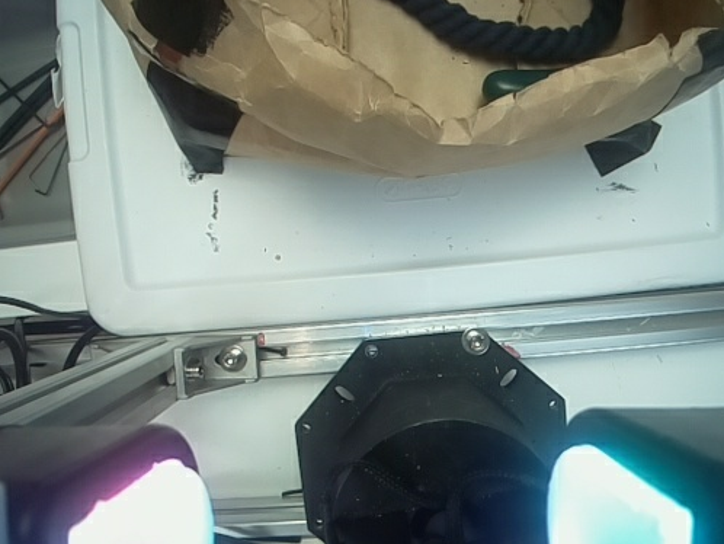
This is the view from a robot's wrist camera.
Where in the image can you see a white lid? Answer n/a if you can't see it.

[428, 242]

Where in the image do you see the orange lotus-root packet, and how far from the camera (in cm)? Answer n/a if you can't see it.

n/a

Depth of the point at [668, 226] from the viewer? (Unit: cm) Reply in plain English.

I'd say 28.9cm.

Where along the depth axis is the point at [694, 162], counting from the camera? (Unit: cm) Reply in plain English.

28.8cm or so.

